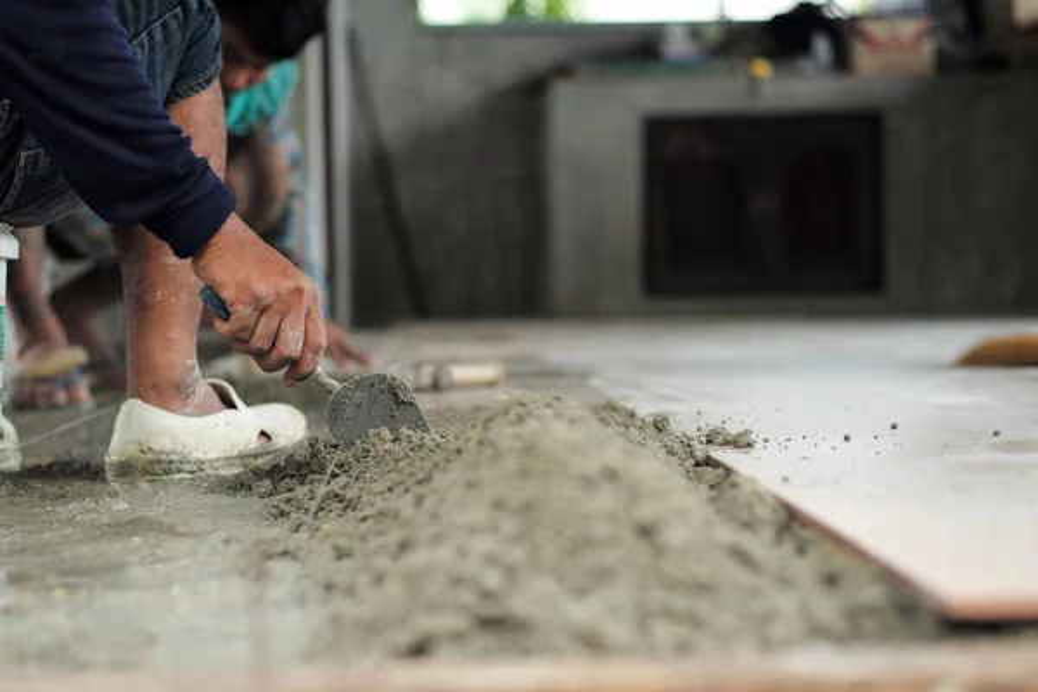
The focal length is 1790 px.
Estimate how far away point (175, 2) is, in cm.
216.4
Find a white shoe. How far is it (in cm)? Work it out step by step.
Location: (201, 438)
Endpoints: (108, 450), (305, 426)
Size in pixels = √((305 − 108)² + (450 − 426)²) = 198 px
Actual size ≈ 24.9 cm
Distance = focal length × actual size / size in pixels = 1790 × 24.9 / 198 = 225.1 cm
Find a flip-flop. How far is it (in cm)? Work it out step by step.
Location: (56, 386)
Endpoints: (11, 397), (89, 390)
Size in pixels = √((89 − 11)² + (397 − 390)²) = 78 px
Actual size ≈ 13.7 cm
Distance = focal length × actual size / size in pixels = 1790 × 13.7 / 78 = 314.4 cm
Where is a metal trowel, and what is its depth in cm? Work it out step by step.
Location: (355, 397)
Endpoints: (203, 301), (428, 431)
Size in pixels = √((428 − 203)² + (431 − 301)²) = 260 px
Actual size ≈ 31.5 cm
Distance = focal length × actual size / size in pixels = 1790 × 31.5 / 260 = 216.9 cm
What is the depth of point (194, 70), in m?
2.274
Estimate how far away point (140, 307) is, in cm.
229.8
